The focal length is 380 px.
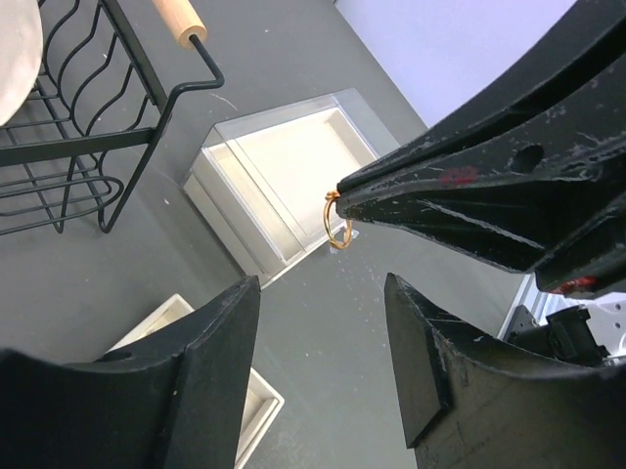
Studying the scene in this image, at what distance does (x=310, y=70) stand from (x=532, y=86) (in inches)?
23.16

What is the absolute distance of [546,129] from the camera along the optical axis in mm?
98

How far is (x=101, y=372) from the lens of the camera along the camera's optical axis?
4.4 centimetres

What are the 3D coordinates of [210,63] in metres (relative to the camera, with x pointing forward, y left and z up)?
(0.217, 0.061, 0.098)

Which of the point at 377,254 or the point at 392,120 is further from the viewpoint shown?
the point at 392,120

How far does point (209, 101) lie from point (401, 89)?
1.567ft

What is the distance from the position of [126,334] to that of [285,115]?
250mm

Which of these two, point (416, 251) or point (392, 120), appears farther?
point (392, 120)

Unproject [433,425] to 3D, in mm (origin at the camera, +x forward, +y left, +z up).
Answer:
(83, -25, -42)

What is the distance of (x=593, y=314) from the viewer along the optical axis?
1.591ft

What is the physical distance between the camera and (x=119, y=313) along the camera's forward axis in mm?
314

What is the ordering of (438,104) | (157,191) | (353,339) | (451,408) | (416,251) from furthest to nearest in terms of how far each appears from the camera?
(438,104) → (416,251) → (353,339) → (157,191) → (451,408)

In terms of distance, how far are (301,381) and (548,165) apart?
0.335m

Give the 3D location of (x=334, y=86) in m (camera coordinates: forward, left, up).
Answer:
(0.662, -0.028, 0.259)

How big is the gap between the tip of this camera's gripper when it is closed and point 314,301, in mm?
288

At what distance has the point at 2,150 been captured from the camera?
0.567 feet

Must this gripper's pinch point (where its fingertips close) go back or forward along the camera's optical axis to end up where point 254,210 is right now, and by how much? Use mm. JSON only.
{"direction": "forward", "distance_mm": 196}

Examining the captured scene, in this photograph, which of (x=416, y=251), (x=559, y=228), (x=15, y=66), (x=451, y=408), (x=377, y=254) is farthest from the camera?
(x=416, y=251)

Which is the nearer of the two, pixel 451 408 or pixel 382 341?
pixel 451 408

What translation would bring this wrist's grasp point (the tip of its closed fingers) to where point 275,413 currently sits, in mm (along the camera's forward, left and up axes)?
(172, 37, -132)

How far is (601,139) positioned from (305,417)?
1.147 ft

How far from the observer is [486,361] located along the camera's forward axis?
6.8 cm

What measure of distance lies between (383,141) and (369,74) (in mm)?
333

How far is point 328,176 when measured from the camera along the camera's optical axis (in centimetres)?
46.4

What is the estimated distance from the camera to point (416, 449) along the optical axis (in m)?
0.098

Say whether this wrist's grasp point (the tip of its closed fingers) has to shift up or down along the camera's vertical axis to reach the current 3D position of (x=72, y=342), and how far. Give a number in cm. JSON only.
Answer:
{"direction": "down", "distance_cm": 6.2}

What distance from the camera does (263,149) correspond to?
40.1 cm
